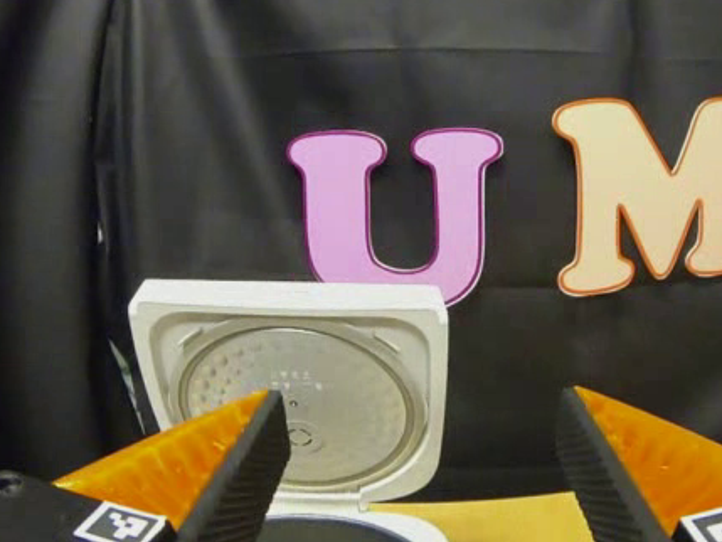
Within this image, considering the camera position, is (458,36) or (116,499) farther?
(458,36)

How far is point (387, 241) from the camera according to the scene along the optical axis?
0.78 meters

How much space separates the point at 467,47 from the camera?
2.245ft

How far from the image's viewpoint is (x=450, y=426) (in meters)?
0.80

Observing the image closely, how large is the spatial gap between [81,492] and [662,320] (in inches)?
31.52

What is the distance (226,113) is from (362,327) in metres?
0.54

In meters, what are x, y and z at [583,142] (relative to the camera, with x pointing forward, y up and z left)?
(0.660, 0.190, -0.300)

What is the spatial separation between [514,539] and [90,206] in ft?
2.50

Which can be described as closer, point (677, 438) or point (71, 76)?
point (677, 438)

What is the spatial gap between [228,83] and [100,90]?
0.21 meters

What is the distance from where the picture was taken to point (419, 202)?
2.470 feet

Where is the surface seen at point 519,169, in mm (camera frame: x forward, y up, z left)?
(702, 155, -217)

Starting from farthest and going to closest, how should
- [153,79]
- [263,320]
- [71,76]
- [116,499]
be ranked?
[153,79] → [71,76] → [263,320] → [116,499]

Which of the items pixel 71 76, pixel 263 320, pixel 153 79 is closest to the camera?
pixel 263 320

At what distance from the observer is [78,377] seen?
680 mm

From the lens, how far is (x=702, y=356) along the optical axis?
2.359ft

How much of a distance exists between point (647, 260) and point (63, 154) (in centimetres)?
84.3

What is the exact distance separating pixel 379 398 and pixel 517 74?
538 mm

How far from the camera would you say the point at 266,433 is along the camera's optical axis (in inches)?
5.81

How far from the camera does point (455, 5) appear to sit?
67.9cm

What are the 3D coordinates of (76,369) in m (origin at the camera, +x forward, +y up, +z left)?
(0.678, -0.177, 0.401)

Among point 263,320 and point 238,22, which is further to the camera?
point 238,22

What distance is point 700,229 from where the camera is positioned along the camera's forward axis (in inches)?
26.62
